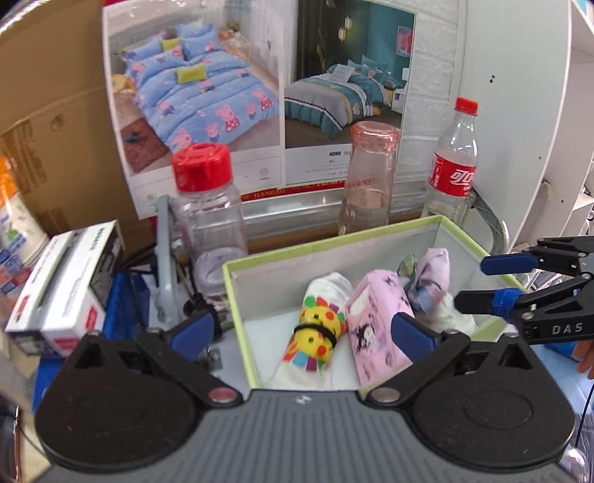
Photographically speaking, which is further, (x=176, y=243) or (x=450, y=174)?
(x=450, y=174)

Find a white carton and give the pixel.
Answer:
(63, 290)

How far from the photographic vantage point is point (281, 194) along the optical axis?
0.38m

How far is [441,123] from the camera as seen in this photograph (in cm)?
41.1

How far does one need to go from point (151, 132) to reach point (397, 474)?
337mm

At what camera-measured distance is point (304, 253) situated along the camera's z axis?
273mm

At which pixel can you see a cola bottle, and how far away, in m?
[453,167], 0.294 m

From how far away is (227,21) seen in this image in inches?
8.44

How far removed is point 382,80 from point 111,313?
0.43 meters

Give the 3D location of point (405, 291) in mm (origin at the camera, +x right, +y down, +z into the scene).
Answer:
(95, 41, 249)

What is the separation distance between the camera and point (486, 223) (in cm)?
32.6

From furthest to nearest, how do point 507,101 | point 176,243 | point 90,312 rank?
point 507,101, point 176,243, point 90,312

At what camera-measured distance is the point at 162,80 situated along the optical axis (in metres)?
0.23

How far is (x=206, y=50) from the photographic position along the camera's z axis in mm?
227

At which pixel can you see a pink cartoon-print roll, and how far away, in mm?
(375, 320), 237 mm

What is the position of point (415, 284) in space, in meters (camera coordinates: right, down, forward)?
(0.104, 0.034, 0.247)

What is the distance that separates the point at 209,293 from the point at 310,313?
0.373 feet

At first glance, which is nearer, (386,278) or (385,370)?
(385,370)

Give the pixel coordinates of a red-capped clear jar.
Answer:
(208,208)

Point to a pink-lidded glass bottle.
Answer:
(368, 182)

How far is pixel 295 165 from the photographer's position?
14.15 inches

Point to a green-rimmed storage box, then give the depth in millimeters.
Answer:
(327, 243), 278 millimeters

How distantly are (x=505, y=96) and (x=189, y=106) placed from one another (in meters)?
0.43
